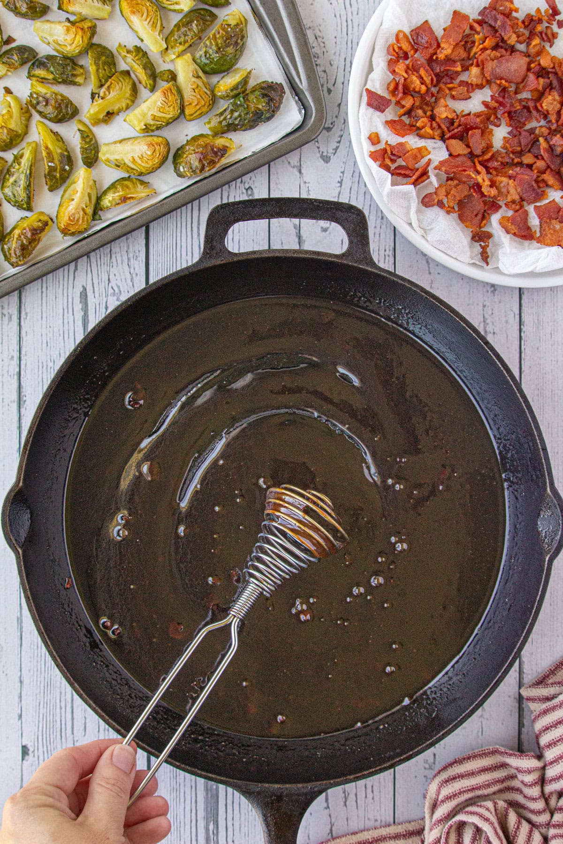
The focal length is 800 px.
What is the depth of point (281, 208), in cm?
45.4
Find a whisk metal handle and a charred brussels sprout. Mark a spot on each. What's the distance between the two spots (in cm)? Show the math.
Whisk metal handle: at (177, 667), depth ≈ 41.3 cm
Charred brussels sprout: at (248, 109), depth ≈ 47.4 cm
Difference in the image plane ≈ 31.4 cm
Depth difference = 47.4 - 41.3 = 6.1 cm
Total distance = sqrt(difference in the image plane^2 + depth difference^2) = sqrt(31.4^2 + 6.1^2) = 32.0 cm
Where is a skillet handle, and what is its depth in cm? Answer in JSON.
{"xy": [287, 210], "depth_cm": 45.4}
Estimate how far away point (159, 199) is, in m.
0.486
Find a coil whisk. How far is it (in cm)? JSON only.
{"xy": [262, 574], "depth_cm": 47.7}
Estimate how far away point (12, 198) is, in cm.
48.4
